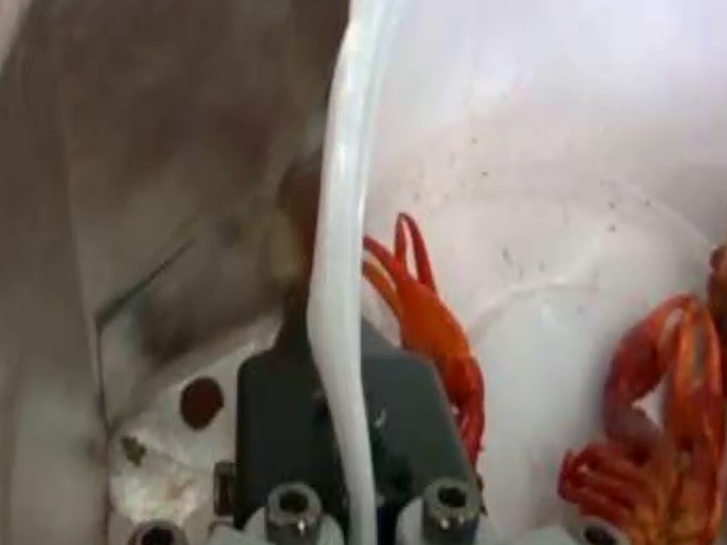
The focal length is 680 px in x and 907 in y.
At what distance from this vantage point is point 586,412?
21.9cm

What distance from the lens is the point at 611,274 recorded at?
0.231 m

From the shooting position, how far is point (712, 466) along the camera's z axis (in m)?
0.206

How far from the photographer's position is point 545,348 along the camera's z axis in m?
0.221

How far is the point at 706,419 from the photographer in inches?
8.28

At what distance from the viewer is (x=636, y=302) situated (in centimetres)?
23.1
